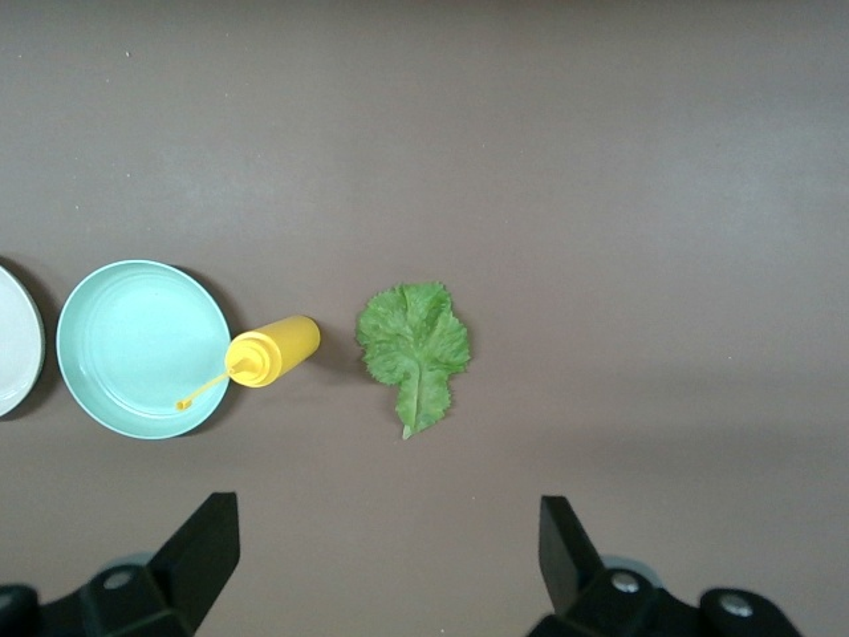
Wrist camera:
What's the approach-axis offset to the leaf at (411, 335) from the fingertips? Roughly 38.4 cm
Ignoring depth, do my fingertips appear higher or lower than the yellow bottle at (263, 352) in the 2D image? Lower
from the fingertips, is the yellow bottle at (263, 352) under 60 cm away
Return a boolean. True
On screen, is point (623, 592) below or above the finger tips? Below
